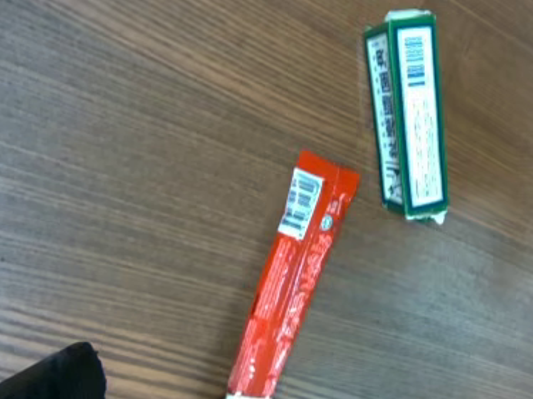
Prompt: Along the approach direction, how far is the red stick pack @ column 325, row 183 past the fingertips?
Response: 0.148 m.

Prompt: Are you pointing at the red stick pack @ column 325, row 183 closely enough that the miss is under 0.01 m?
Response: No.

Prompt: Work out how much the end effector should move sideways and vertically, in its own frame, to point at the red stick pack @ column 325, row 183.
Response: Left by 0.005 m, down by 0.023 m.

